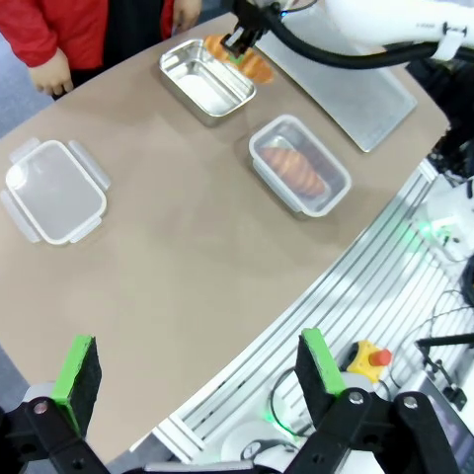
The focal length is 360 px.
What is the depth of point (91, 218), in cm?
58.6
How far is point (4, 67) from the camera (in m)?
1.60
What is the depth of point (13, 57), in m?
1.63
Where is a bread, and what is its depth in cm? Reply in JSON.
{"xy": [293, 168], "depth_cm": 66.1}
